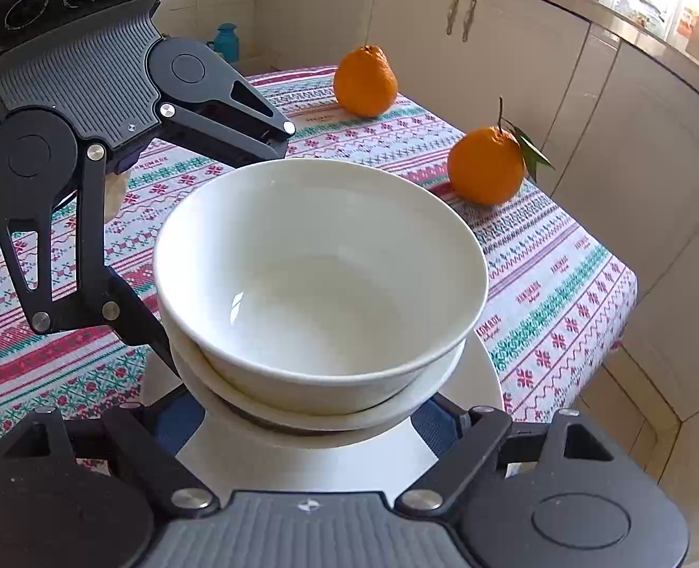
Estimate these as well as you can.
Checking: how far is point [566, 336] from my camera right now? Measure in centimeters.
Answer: ~29.0cm
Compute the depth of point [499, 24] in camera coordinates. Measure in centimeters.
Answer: ~83.4cm
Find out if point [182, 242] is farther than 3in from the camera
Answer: yes
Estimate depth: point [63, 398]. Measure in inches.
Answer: ~7.2in
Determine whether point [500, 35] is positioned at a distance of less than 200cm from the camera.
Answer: yes
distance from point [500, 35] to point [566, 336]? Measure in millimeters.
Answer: ~942mm
